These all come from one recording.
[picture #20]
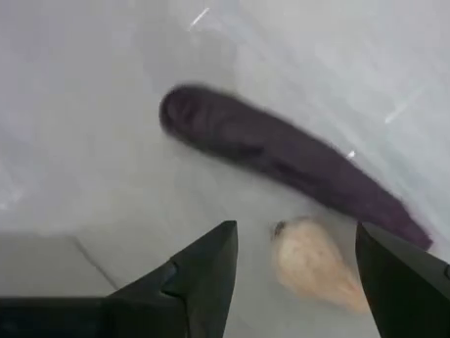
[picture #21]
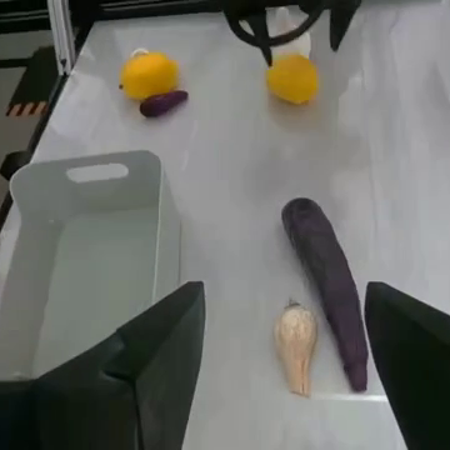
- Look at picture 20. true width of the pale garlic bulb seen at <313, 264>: 3cm.
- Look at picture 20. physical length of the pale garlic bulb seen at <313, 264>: 6cm.
